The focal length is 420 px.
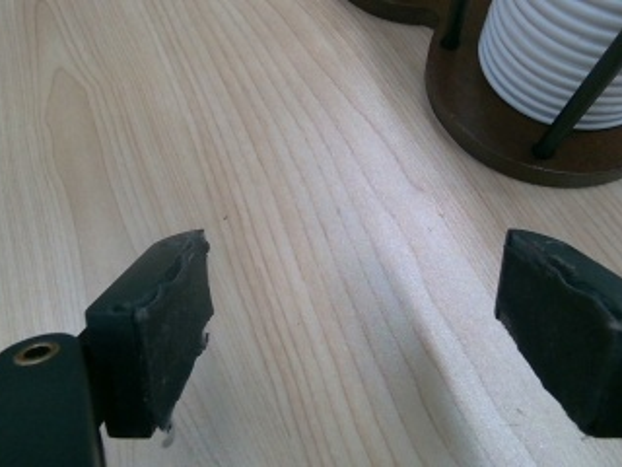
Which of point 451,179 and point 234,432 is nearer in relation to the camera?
point 234,432

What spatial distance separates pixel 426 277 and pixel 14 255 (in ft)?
0.561

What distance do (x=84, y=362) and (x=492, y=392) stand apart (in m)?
0.127

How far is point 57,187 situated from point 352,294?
0.463 feet

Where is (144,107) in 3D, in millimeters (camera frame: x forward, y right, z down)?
(204, -80, -60)

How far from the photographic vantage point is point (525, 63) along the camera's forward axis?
150 mm

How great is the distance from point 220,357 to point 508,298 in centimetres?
10.4

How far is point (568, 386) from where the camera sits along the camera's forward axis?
0.240 ft

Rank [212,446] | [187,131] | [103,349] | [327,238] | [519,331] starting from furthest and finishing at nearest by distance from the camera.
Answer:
1. [187,131]
2. [327,238]
3. [212,446]
4. [519,331]
5. [103,349]

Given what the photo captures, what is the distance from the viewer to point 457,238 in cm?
16.2

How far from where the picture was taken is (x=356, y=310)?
156mm

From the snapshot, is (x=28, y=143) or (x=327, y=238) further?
(x=28, y=143)

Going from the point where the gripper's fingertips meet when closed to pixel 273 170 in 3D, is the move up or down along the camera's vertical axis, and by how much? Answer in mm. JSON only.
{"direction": "up", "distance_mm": 34}

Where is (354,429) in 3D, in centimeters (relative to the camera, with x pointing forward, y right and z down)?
(14.1, 1.5, 6.6)

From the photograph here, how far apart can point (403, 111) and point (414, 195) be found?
4.2cm

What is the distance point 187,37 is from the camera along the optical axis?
8.62 inches

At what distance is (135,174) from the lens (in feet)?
0.625

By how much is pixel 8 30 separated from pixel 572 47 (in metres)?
0.277

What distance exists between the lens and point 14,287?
175mm

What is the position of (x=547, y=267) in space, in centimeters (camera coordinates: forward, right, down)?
(7.7, 4.4, 0.6)

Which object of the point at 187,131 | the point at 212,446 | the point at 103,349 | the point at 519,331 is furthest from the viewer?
the point at 187,131

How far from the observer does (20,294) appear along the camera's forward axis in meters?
0.174

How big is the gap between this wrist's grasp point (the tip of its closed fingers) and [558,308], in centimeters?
5.1

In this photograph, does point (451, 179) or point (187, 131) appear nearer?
point (451, 179)

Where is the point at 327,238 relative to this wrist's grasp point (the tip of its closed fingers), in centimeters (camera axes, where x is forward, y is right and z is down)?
(5.6, -0.5, -0.5)

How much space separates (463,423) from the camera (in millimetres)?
138

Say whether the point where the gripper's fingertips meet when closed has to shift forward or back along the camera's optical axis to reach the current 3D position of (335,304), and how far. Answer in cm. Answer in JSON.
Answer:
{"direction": "forward", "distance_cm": 4.6}
